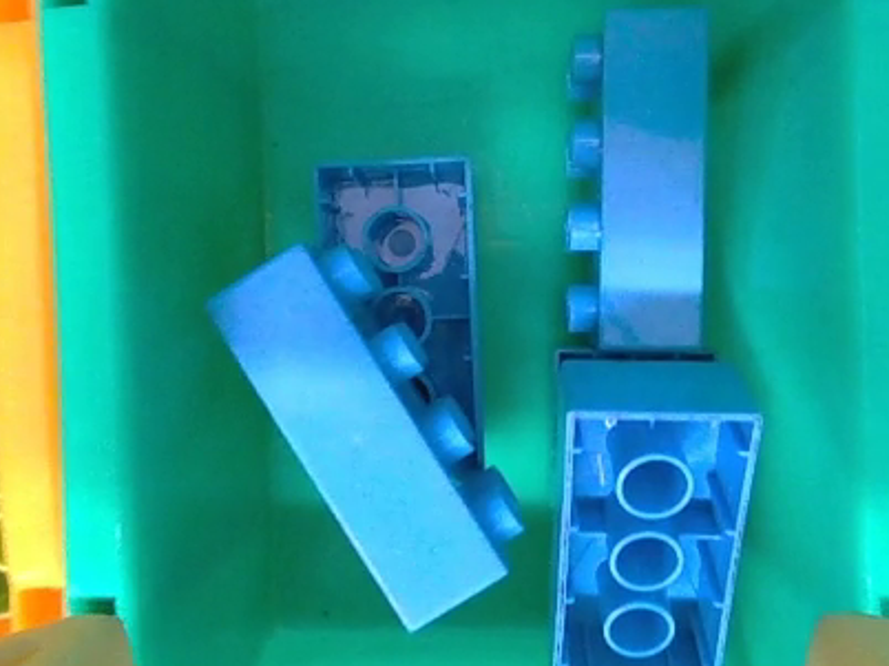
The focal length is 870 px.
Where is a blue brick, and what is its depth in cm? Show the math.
Location: (430, 516)
Edge pixels: (272, 262), (478, 592)
Apparent span = sqrt((478 - 272)^2 + (592 - 262)^2) = 389 px
True span: about 6.3 cm
Distance from the camera = focal length * true span / apparent span = 870 * 6.3 / 389 = 14.1 cm
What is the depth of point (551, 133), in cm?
19.1
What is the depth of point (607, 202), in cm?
16.0
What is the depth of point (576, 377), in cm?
15.4
